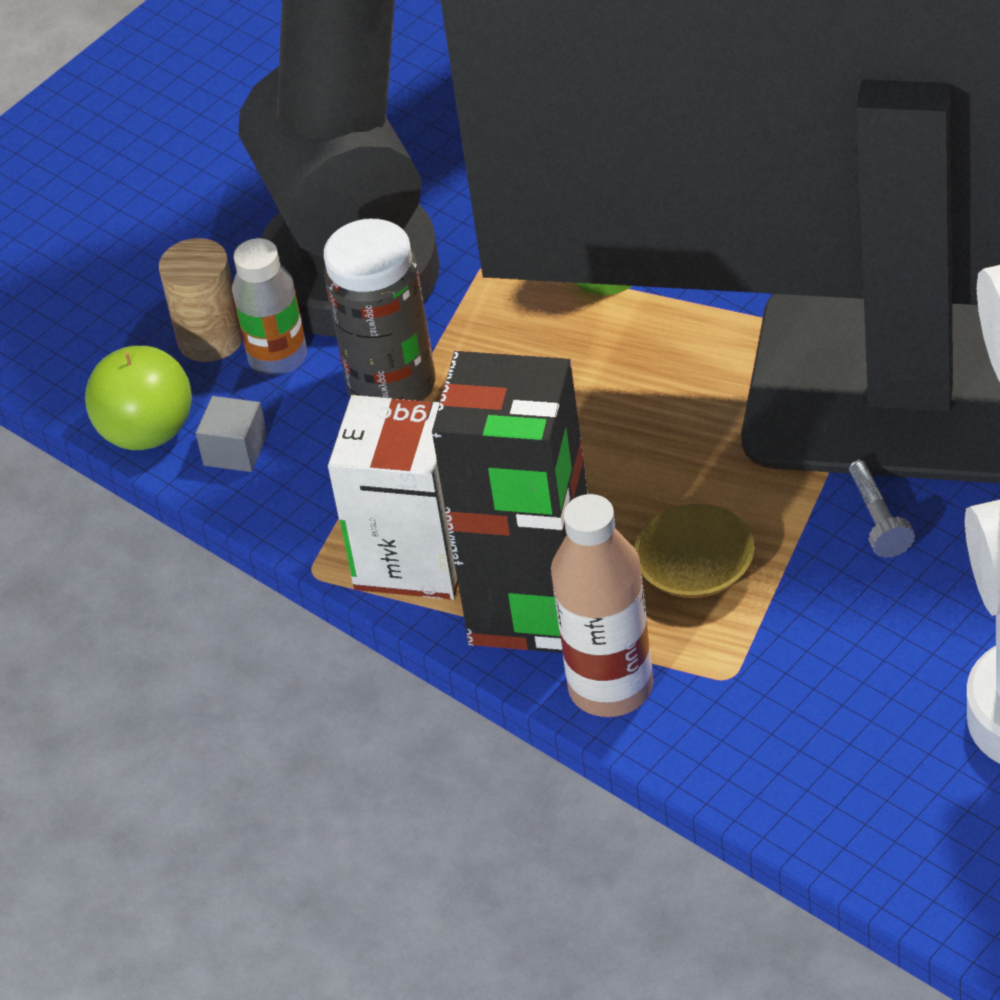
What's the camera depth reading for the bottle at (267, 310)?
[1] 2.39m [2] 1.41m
[1]
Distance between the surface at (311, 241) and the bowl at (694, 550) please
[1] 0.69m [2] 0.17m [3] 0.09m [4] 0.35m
[4]
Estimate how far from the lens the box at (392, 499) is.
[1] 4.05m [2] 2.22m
[2]
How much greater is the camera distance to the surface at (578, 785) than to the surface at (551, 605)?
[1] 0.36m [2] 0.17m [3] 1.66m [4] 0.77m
[4]
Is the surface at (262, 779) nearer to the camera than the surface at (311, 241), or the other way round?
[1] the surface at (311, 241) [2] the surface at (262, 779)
[1]
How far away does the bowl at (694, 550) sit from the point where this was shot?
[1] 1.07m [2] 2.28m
[2]
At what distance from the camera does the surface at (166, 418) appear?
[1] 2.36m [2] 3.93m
[1]
